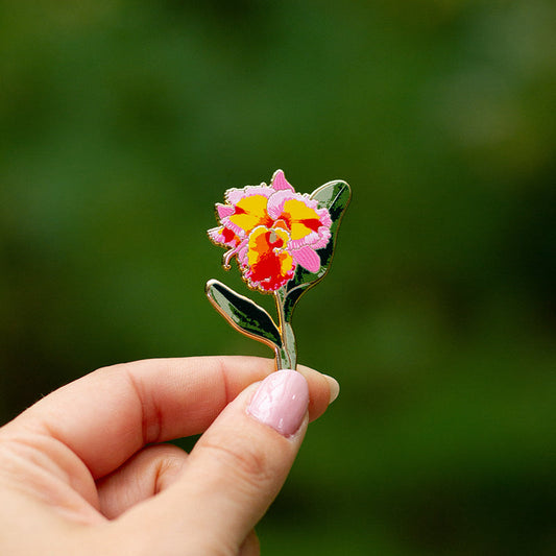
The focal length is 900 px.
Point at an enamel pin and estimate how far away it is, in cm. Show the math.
Position in the image: (275, 254)
Edges: (252, 337), (292, 187)
Apparent size = sqrt((292 - 252)**2 + (337 - 187)**2) = 155 px
Real size ~ 3.6 cm
Distance = focal length * real size / apparent size = 900 * 3.6 / 155 = 20.9 cm
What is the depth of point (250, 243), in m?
0.207
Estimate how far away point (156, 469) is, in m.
0.213
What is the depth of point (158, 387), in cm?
21.6
